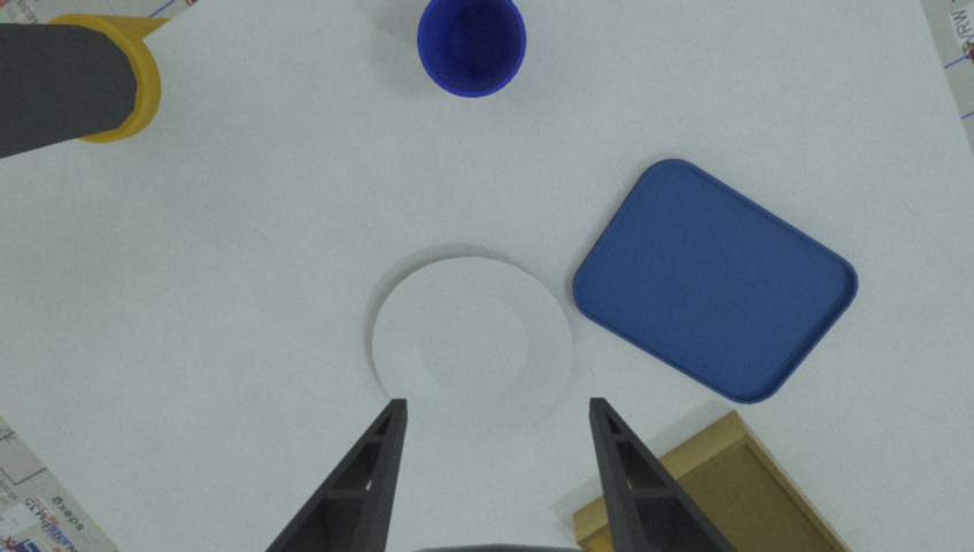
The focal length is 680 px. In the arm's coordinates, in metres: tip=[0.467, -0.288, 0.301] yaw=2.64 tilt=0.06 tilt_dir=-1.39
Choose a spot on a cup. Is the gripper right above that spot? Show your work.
Cup: at (471, 45)
Spot straight below the gripper: (515, 149)
Offset right in the picture: about -0.031 m
Offset up in the picture: about 0.074 m
Picture right, in the arm's axes = (cos(yaw), sin(yaw)) = (cos(2.64), sin(2.64)) = (-0.877, 0.481)
Picture up, in the arm's axes = (-sin(yaw), cos(yaw)) = (-0.481, -0.877)
Move = offset right * picture right + offset up * picture up = -0.031 * (-0.877, 0.481) + 0.074 * (-0.481, -0.877) = (-0.008, -0.080) m
New position = tip + move = (0.467, -0.288) + (-0.008, -0.080) = (0.459, -0.368) m
Distance to move = sqrt((-0.008)^2 + (-0.080)^2) = 0.080 m
Lined up (within 0.02 m)? 0.080 >= 0.02, so no
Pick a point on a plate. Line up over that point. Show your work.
Plate: at (472, 347)
Spot straight below the gripper: (515, 149)
Offset right in the picture: about -0.035 m
Offset up in the picture: about -0.162 m
Picture right, in the arm's axes = (cos(yaw), sin(yaw)) = (cos(2.64), sin(2.64)) = (-0.877, 0.481)
Picture up, in the arm's axes = (-sin(yaw), cos(yaw)) = (-0.481, -0.877)
Move = offset right * picture right + offset up * picture up = -0.035 * (-0.877, 0.481) + (-0.162) * (-0.481, -0.877) = (0.109, 0.125) m
New position = tip + move = (0.467, -0.288) + (0.109, 0.125) = (0.576, -0.163) m
Distance to move = sqrt(0.109^2 + 0.125^2) = 0.166 m
Lined up before the move (within 0.02 m)? 0.166 >= 0.02, so no
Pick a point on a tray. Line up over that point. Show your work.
Tray: at (712, 283)
Spot straight below the gripper: (515, 149)
Offset right in the picture: about 0.155 m
Offset up in the picture: about -0.104 m
Picture right, in the arm's axes = (cos(yaw), sin(yaw)) = (cos(2.64), sin(2.64)) = (-0.877, 0.481)
Picture up, in the arm's axes = (-sin(yaw), cos(yaw)) = (-0.481, -0.877)
Move = offset right * picture right + offset up * picture up = 0.155 * (-0.877, 0.481) + (-0.104) * (-0.481, -0.877) = (-0.086, 0.166) m
New position = tip + move = (0.467, -0.288) + (-0.086, 0.166) = (0.381, -0.122) m
Distance to move = sqrt((-0.086)^2 + 0.166^2) = 0.187 m
Lined up before the move (within 0.02 m)? 0.187 >= 0.02, so no
